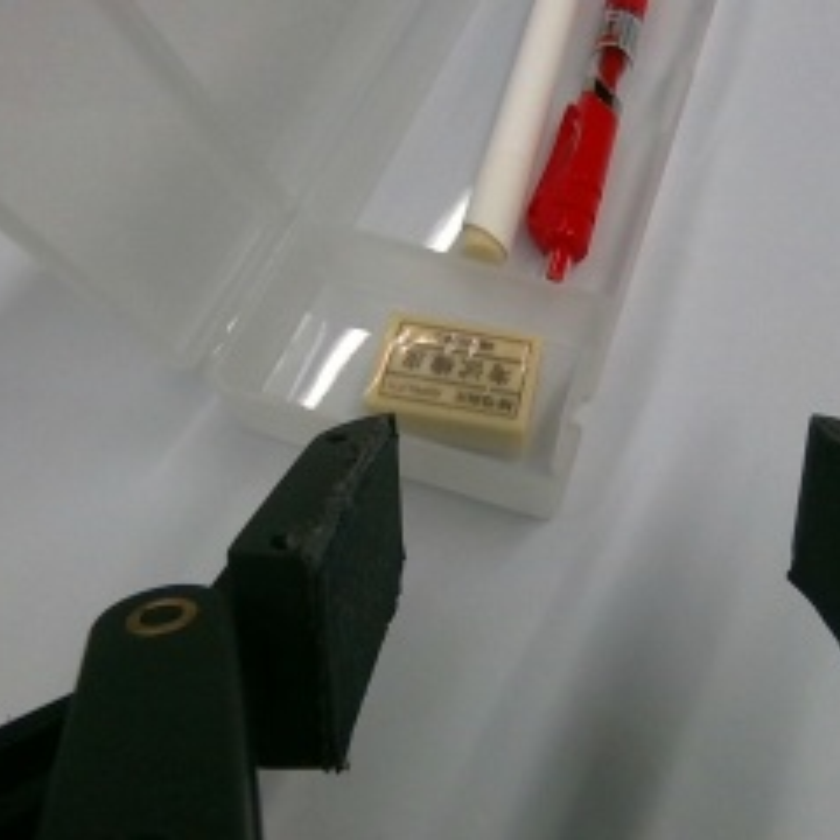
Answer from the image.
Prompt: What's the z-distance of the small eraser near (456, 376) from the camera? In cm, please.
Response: 15.5 cm.

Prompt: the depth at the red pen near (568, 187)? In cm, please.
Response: 18.1 cm.

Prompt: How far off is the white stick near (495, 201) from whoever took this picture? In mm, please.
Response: 177 mm.

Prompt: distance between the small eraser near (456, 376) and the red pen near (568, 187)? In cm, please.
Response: 5.8 cm.

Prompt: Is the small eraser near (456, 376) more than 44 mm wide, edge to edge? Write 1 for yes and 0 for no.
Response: 0

